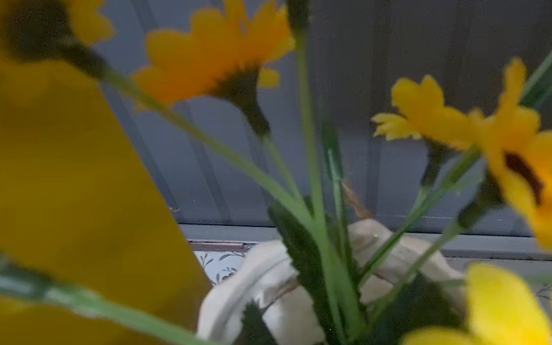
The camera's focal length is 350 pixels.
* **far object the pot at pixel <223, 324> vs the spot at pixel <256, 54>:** The pot at pixel <223, 324>.
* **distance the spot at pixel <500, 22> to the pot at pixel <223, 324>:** 9.5 inches.
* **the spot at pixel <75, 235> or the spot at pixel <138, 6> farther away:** The spot at pixel <138, 6>.
